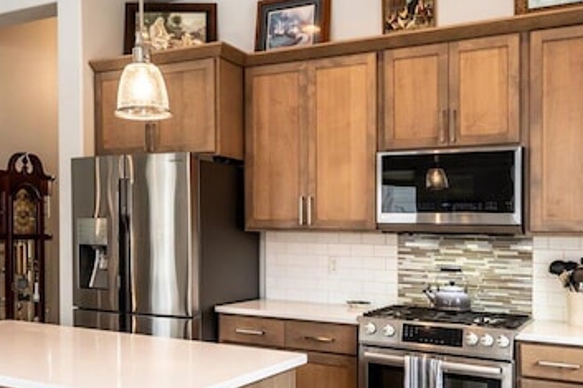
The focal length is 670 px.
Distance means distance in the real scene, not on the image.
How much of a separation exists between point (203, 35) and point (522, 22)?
7.07 ft

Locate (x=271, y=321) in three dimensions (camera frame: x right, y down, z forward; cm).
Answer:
(-12, 74, 384)

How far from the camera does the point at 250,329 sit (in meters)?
3.89

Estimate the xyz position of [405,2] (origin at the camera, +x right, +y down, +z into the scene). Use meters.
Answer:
(0.68, -1.15, 4.18)

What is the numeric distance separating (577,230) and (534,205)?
233mm

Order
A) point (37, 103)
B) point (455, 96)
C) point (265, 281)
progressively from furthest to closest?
point (37, 103), point (265, 281), point (455, 96)

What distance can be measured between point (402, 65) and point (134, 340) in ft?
7.06

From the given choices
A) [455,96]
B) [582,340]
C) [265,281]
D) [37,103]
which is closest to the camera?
[582,340]

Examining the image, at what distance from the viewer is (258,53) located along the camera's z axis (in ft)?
13.9

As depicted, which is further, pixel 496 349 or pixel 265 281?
pixel 265 281

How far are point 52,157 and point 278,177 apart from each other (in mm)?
3228

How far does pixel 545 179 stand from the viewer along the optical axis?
136 inches

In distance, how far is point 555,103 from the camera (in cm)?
344

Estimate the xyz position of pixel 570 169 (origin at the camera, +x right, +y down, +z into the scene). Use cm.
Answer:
(137, -12, 340)

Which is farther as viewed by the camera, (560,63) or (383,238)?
(383,238)

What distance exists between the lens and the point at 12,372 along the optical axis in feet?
6.64

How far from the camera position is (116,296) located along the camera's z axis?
13.1 ft

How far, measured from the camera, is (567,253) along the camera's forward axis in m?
3.67

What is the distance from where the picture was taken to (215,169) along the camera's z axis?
4.03 metres

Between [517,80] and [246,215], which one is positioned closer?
[517,80]

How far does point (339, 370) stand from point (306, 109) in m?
1.56

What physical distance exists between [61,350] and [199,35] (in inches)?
112

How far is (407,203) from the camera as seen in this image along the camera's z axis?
3.74m
